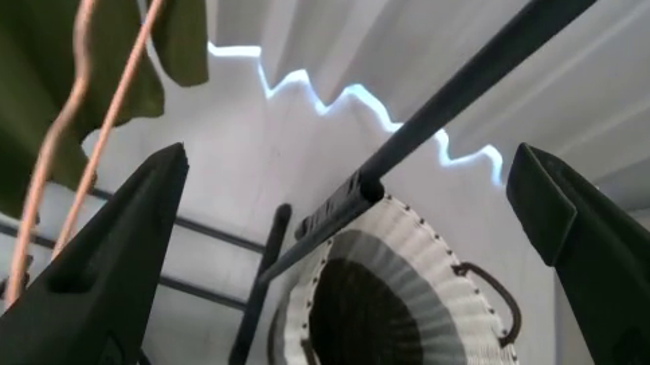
Q: The spot at pixel [258, 35] closer than the spot at pixel [410, 132]?
[A] No [B] Yes
A: A
Q: Answer this for the image: the spot at pixel [505, 54] closer to the camera than the spot at pixel [404, 199]?
[A] No [B] Yes
A: B
Q: Checking: how far is the spot at pixel [312, 193] from my camera right now?
[A] 282.7 centimetres [B] 437.6 centimetres [C] 117.9 centimetres [D] 182.6 centimetres
A: C
Q: Camera-to-spot at pixel [443, 12] range?
[A] 41.6 centimetres [B] 90.6 centimetres
A: B
Q: How far from the spot at pixel [505, 54] is the spot at pixel [312, 193]?
[A] 55.1 centimetres [B] 95.8 centimetres [C] 166.7 centimetres
A: B
Q: For the log: distance between the spot at pixel [642, 44] and the spot at pixel [410, 132]?
[A] 75.2 centimetres [B] 45.4 centimetres
A: A
Q: What's the distance from my viewpoint to the spot at pixel [642, 44]?
[A] 165.7 centimetres [B] 683.3 centimetres [C] 336.5 centimetres [D] 81.6 centimetres
A: D
